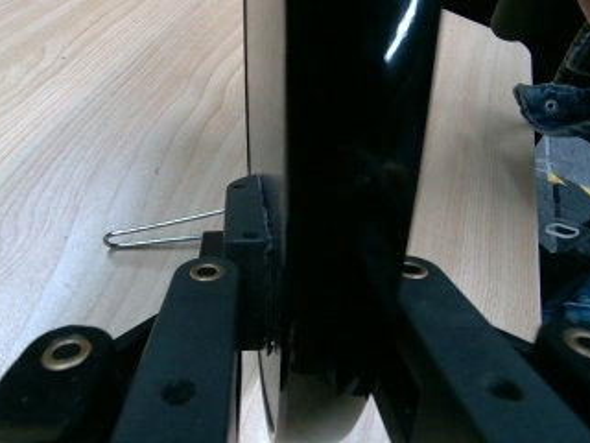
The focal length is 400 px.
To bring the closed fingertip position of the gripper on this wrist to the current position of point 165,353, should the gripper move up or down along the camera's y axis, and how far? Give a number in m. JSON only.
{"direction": "down", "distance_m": 0.024}

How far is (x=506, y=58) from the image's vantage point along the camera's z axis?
413 millimetres

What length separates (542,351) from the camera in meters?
0.07

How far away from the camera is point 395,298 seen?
0.07 metres

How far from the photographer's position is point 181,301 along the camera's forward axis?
69 mm

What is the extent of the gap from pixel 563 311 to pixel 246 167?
0.24 meters

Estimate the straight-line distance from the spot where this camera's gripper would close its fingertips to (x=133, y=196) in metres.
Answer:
0.13

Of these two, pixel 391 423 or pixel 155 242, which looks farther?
pixel 155 242

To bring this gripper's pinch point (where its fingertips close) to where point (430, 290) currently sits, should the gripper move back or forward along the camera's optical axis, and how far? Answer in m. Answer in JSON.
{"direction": "back", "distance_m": 0.030}

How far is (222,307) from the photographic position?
0.224 ft

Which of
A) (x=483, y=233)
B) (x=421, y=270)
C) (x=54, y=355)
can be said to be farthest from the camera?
(x=483, y=233)

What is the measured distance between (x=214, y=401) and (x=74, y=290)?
156 mm

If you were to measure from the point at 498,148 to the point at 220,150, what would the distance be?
8.56 inches

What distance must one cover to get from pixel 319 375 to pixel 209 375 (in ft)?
0.07

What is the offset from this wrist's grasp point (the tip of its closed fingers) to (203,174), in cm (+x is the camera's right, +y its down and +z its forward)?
(-4.8, -2.3, 12.5)

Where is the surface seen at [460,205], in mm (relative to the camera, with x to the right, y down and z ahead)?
(108, -10, 276)

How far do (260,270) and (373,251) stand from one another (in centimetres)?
3.3

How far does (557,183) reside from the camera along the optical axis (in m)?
1.39

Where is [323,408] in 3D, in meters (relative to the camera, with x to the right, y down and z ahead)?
(0.005, 0.034, 0.074)

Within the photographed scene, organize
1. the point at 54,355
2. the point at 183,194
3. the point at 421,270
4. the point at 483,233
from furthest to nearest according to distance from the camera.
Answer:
the point at 483,233
the point at 183,194
the point at 421,270
the point at 54,355

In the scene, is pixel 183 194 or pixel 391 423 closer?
pixel 391 423

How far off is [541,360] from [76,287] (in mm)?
179

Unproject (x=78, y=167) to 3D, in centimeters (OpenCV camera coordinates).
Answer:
(-12.1, -3.0, 21.2)

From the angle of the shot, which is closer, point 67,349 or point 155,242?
point 67,349

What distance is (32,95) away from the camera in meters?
0.23

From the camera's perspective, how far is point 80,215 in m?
0.20

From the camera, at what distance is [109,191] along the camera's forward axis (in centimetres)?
20.9
